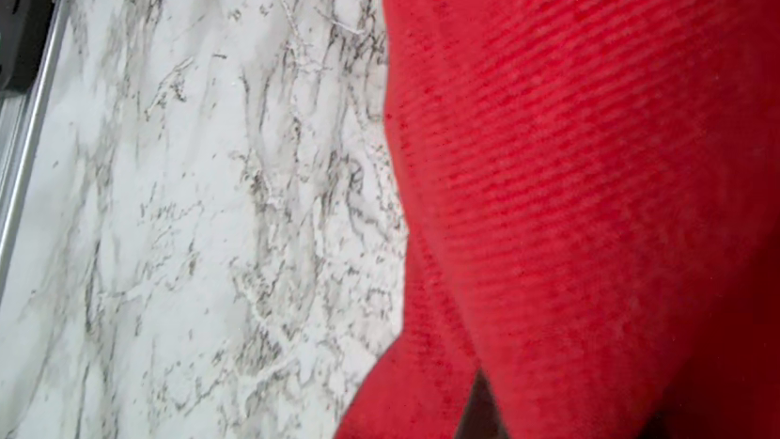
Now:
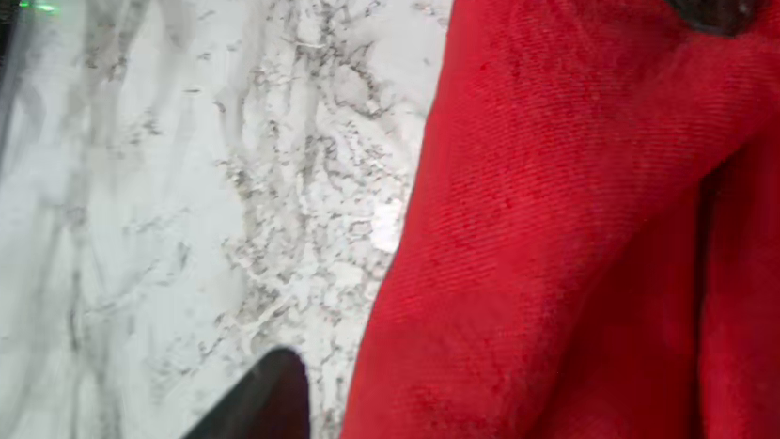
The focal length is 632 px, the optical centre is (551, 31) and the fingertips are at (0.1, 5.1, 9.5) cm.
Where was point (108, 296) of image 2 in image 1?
[121, 282]
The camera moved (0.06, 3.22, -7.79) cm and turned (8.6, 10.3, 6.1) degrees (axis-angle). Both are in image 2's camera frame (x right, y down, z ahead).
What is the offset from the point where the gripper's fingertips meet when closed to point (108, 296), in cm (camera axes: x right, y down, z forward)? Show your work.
Match in image 1: (121, 282)
Lens distortion: small
Corrected for the turn = (121, 282) rotated by (-8.6, -10.3, -6.1) degrees = (-79, 519)
Shift in y = 519 - 296 = 223 px
Pixels from centre = 519 - 31 = 488 px
Depth = (focal length * move down - pixels from centre * move ahead) / shift = (632 * 3.22 - 488 * (-7.79)) / 223 = (2035.04 - (-3801.52)) / 223 = 5836.56 / 223 = 26.2 cm
Right of the camera ≈ -18.4 cm
Down from the camera ≈ 10.3 cm
From the fingertips = (right, down, depth) - fingertips = (-18.4, 10.3, 26.2) - (0.1, 5.1, 9.5) = (-18.5, 5.2, 16.7) cm
Between the fingers? no
